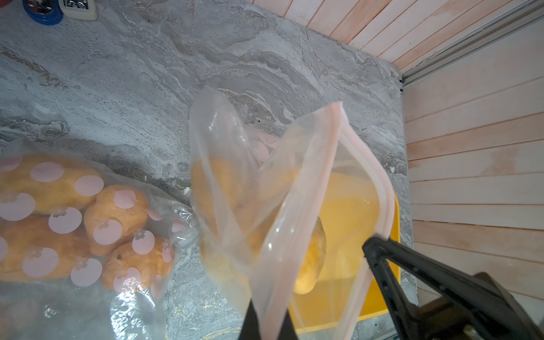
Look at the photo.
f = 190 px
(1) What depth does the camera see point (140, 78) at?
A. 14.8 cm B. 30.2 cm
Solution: B
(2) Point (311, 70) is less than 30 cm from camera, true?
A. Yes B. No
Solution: B
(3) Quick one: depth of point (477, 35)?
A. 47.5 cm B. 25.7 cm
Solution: A
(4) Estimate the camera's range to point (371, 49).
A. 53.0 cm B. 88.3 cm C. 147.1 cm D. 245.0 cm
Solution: A
